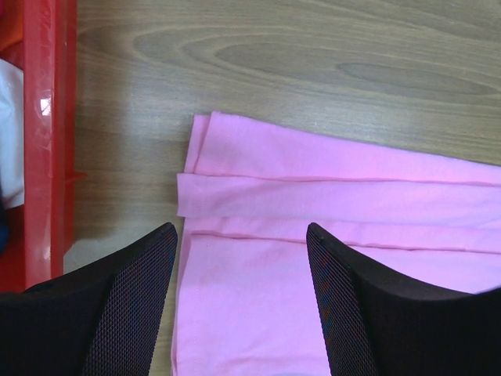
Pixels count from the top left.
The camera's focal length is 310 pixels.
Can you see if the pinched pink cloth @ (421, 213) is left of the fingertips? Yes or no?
No.
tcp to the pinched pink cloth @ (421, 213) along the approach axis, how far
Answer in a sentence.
Measured along the approach axis, the fingertips are short of the pinched pink cloth @ (421, 213) by 79 mm.
